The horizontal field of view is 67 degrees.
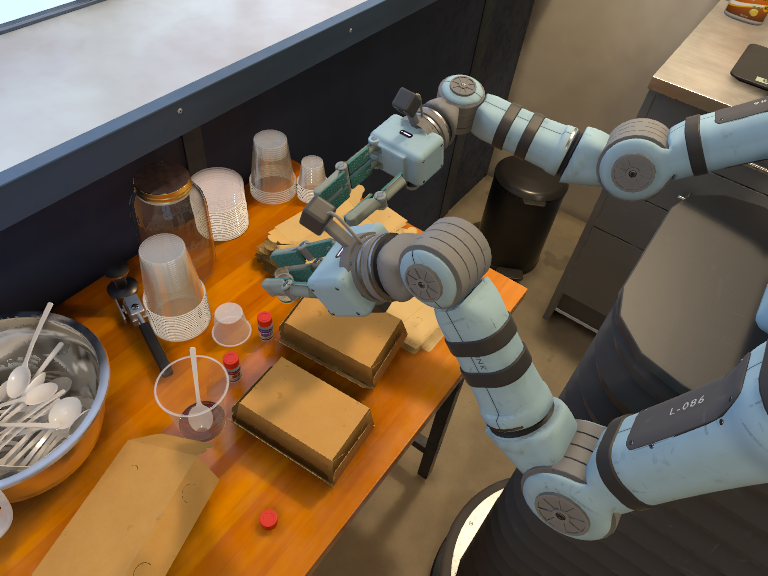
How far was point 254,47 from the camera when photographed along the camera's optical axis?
88.8 cm

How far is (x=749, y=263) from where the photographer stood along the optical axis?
24.15 inches

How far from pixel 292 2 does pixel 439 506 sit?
123.5 cm

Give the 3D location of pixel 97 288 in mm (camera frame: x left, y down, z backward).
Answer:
(477, 1, -965)

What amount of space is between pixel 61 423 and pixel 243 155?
60.8 cm

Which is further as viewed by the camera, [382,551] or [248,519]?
[382,551]

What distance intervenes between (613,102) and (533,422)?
5.995 ft

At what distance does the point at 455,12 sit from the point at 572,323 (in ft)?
3.519

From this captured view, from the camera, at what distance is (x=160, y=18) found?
3.028 feet

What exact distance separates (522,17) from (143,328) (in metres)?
1.679

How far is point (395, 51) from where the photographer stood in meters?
1.407

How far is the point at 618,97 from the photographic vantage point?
2.000 meters

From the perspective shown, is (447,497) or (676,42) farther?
(676,42)

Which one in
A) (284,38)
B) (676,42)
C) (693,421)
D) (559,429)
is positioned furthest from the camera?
(676,42)

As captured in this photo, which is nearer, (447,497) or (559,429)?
(559,429)

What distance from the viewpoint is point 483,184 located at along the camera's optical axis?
2.478 m

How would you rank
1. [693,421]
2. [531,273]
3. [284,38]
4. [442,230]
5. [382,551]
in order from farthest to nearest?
1. [531,273]
2. [382,551]
3. [284,38]
4. [442,230]
5. [693,421]

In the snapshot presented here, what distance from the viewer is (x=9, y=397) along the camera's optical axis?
772mm

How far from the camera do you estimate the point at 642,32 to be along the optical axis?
1.839 metres

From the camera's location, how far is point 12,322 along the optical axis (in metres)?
0.772

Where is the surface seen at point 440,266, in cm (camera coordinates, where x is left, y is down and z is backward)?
(-4.4, -1.7, -45.1)

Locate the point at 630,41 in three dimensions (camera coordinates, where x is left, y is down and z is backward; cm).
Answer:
(-79.6, -79.6, -187.5)

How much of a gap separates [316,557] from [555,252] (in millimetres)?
1754
